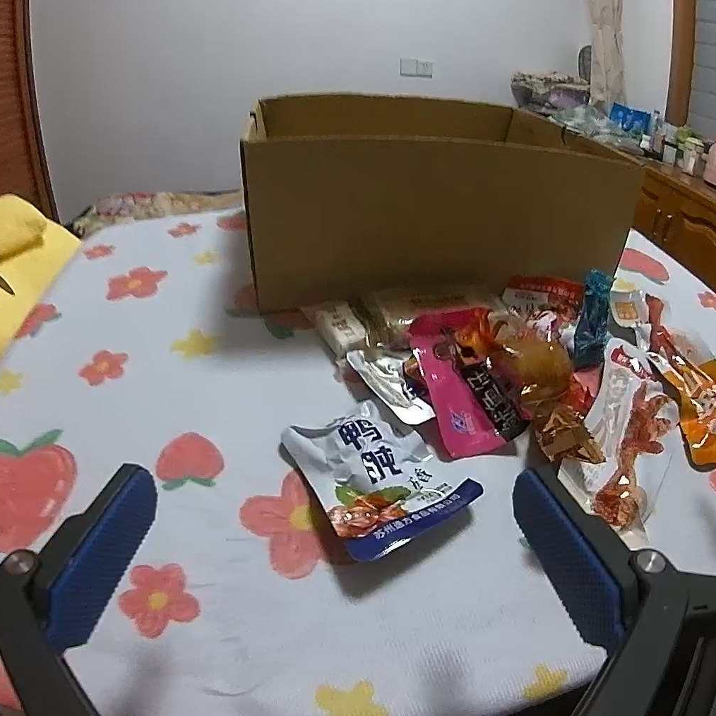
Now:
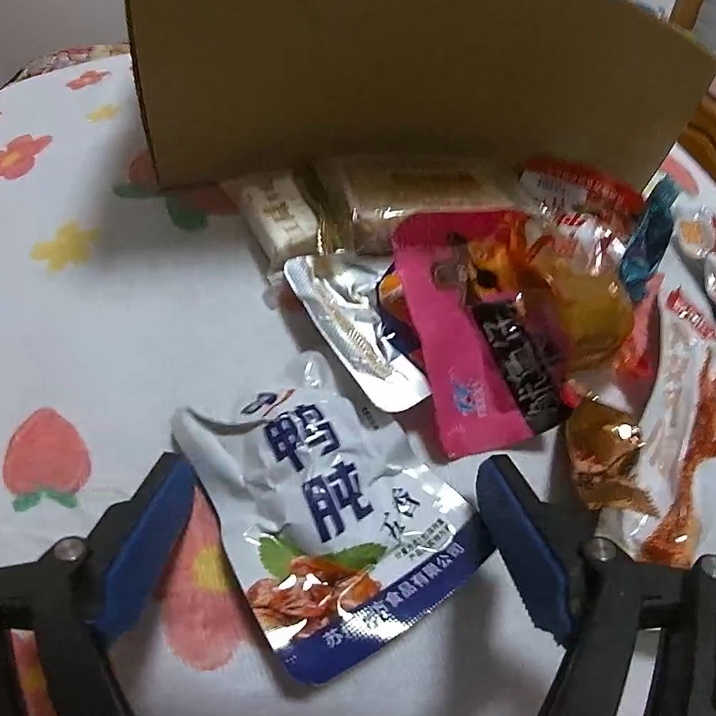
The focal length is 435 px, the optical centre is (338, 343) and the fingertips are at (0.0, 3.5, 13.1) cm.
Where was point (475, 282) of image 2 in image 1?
[460, 354]
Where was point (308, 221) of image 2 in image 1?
[360, 329]
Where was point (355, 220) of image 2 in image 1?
[388, 327]
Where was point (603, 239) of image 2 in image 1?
[554, 323]
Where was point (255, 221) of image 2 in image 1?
[326, 331]
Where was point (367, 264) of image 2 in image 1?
[397, 354]
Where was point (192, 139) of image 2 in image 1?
[283, 280]
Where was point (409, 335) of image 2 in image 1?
[422, 387]
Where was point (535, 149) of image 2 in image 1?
[512, 271]
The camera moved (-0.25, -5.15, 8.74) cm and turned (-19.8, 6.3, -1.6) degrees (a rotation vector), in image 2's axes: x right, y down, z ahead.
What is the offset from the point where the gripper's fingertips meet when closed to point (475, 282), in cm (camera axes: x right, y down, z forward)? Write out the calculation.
In image 1: (460, 354)
Lens distortion: small
With the camera's turn undone = (460, 354) rotated by (19.8, -6.3, 1.6) degrees = (416, 203)
Shift in y = 203 - 282 = -79 px
Pixels from centre = 203 - 343 = -140 px
Depth = (focal length * move down - pixels from centre * move ahead) / shift = (435 * (-5.15) - (-140) * 8.74) / (-79) = (-2240.25 - (-1223.6)) / (-79) = -1016.65 / (-79) = 12.9 cm
Right of the camera ~ 4.3 cm
Down from the camera ~ -1.9 cm
From the fingertips = (right, down, depth) - fingertips = (4.3, -1.9, 12.9) - (0.0, 3.5, 13.1) = (4.3, -5.4, -0.2) cm
Between the fingers? no
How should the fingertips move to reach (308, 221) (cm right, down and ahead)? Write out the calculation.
In image 1: (360, 329)
Lens distortion: too large to triangulate
Depth by eye ~ 15.6 cm
Right of the camera = (x - centre x) * depth / focal length = (308 - 338) * 15.6 / 435 = -1.1 cm
Down from the camera = (y - centre y) * depth / focal length = (221 - 343) * 15.6 / 435 = -4.4 cm
From the fingertips = (right, down, depth) - fingertips = (-1.1, -4.4, 15.6) - (0.0, 3.5, 13.1) = (-1.1, -7.9, 2.5) cm
Between the fingers? no
